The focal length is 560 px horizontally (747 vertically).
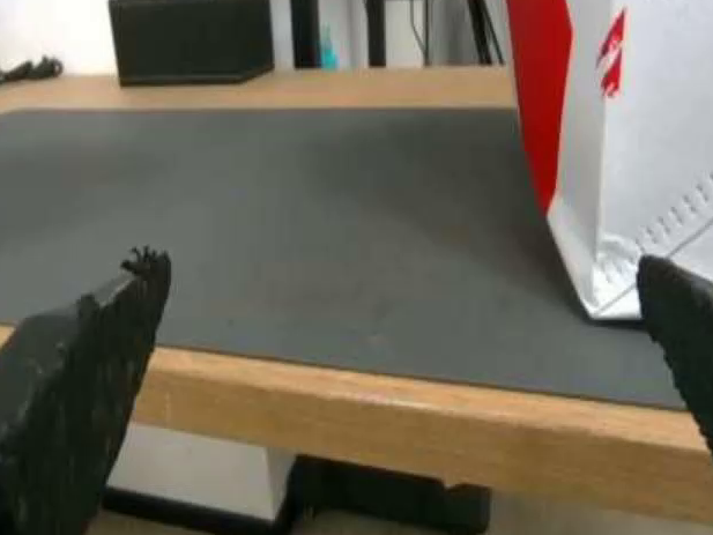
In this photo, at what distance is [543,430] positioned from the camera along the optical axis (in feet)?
0.68

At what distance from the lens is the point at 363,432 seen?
0.764 feet

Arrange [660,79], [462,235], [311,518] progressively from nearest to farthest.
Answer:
1. [660,79]
2. [462,235]
3. [311,518]

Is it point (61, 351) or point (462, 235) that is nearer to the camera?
point (61, 351)

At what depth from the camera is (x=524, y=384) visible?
219mm

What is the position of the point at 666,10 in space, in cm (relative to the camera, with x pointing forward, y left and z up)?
(20.4, -11.4, 7.1)

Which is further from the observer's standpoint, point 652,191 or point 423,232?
point 423,232

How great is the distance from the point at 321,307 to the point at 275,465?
99.8cm

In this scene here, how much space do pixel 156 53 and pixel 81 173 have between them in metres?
0.38

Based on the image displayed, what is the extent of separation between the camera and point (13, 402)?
79mm

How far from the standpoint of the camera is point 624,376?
0.713ft

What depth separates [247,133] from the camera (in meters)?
0.56

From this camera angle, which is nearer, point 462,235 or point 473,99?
point 462,235

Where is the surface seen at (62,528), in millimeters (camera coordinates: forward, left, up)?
(83, 44, -29)

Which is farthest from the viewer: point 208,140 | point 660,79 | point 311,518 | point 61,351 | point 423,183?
point 311,518

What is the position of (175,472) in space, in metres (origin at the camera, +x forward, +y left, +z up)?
(1.284, 0.413, -0.352)

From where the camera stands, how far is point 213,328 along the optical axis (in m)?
0.27

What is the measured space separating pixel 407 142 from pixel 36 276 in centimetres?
29.8

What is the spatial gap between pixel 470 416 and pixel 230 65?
667 millimetres

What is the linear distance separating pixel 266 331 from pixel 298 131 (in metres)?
0.31

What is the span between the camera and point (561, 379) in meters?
0.22

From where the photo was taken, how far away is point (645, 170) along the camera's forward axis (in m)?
0.22

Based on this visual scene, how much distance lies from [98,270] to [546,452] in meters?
0.26
